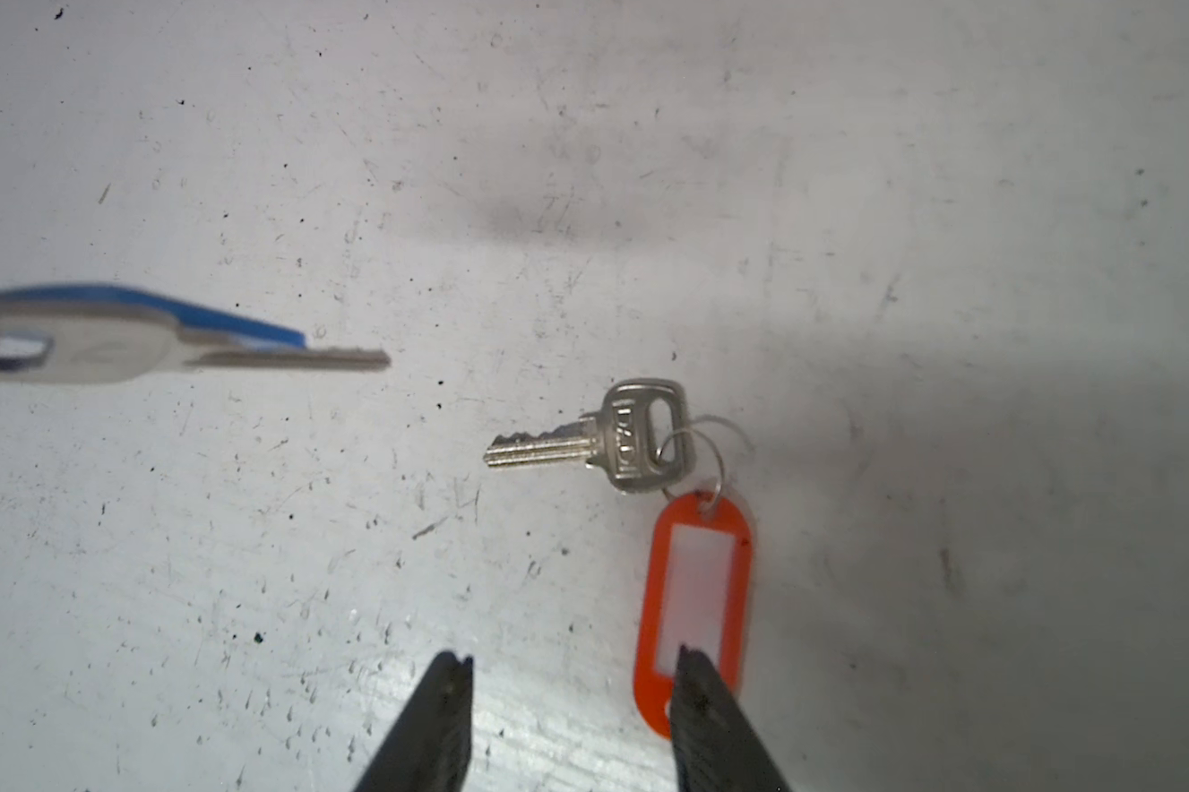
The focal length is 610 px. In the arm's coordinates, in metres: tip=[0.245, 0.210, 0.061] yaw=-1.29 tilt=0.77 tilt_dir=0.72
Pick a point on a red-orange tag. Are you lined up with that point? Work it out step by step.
Red-orange tag: pixel (693, 598)
Where the gripper would land, going straight down: (642, 618)
Error right in the picture ≈ 0.012 m
Error up in the picture ≈ 0.005 m
Picture right, in the arm's axes = (cos(yaw), sin(yaw)) = (cos(-1.29), sin(-1.29)) = (0.277, -0.961)
Picture up, in the arm's axes = (-sin(yaw), cos(yaw)) = (0.961, 0.277)
Move = error right × picture right + error up × picture up = 0.012 × (0.277, -0.961) + 0.005 × (0.961, 0.277) = (0.008, -0.010) m
Goal = tip + move = (0.245, 0.210) + (0.008, -0.010) = (0.253, 0.200) m
Distance to move = √(0.008² + (-0.010)²) = 0.013 m
Lined up (within 0.02 m)? 0.013 < 0.02, so yes
